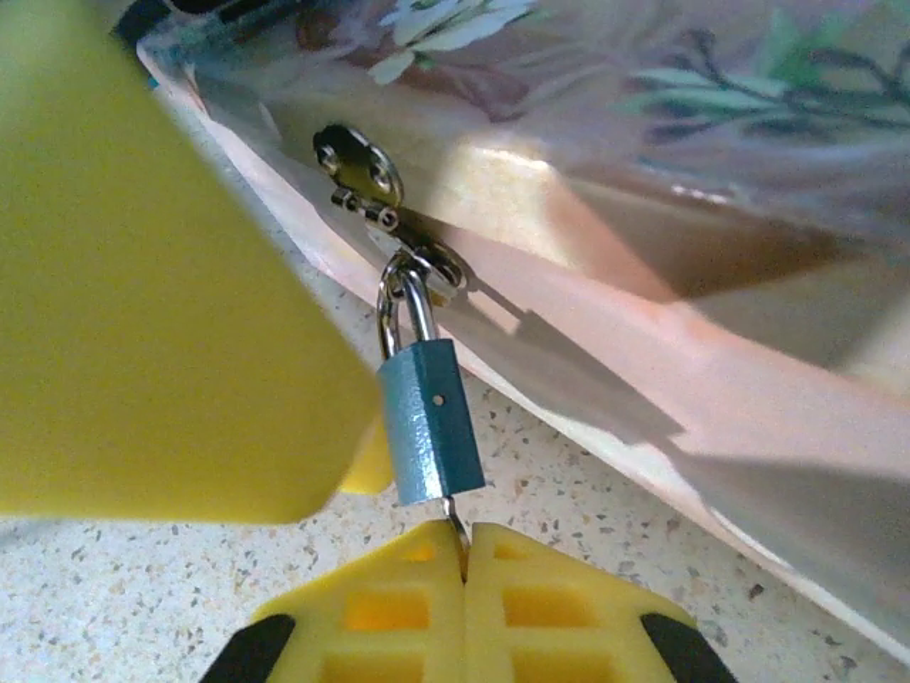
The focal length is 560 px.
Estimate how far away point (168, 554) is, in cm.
18.4
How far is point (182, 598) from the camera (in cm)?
17.2
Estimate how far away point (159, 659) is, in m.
0.163
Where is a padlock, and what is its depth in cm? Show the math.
Pixel: (424, 404)
Opposite edges: (392, 259), (443, 498)
Apparent size = √((443 − 392)² + (498 − 259)²) = 244 px
Real size ≈ 4.1 cm
Depth = focal length × real size / apparent size = 560 × 4.1 / 244 = 9.4 cm
